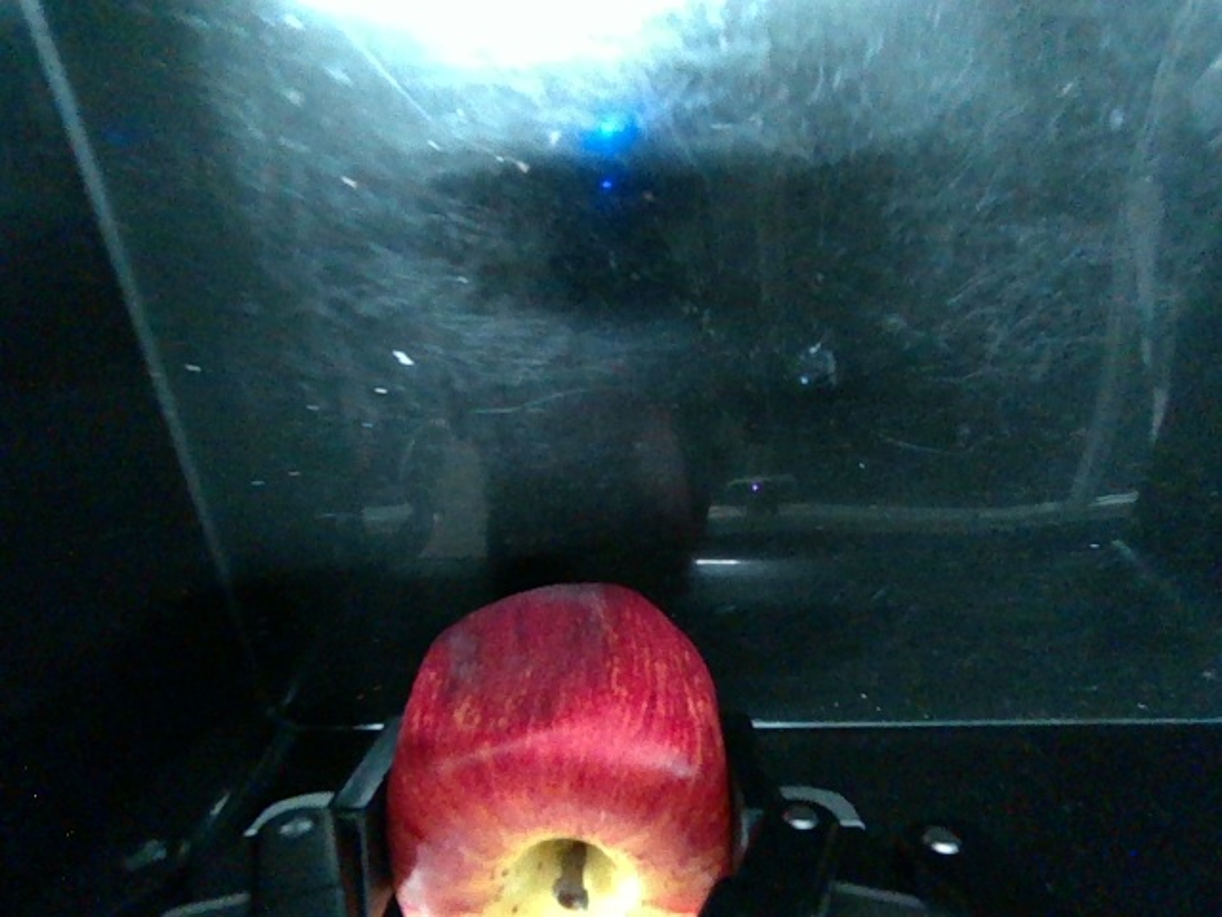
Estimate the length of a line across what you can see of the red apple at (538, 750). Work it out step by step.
Physical size ≈ 5.9 cm
Opposite edges: (396, 750), (726, 750)
Apparent size = 726 − 396 = 330 px
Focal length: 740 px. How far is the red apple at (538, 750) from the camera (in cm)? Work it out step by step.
Depth = focal length × physical size ÷ apparent size = 740 × 5.9 ÷ 330 = 13.2 cm
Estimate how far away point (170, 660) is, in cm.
17.4
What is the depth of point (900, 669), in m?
0.204
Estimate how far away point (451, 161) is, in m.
0.147
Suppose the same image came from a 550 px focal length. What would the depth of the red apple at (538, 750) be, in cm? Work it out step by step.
Depth = focal length × physical size ÷ apparent size = 550 × 5.9 ÷ 330 = 9.8 cm
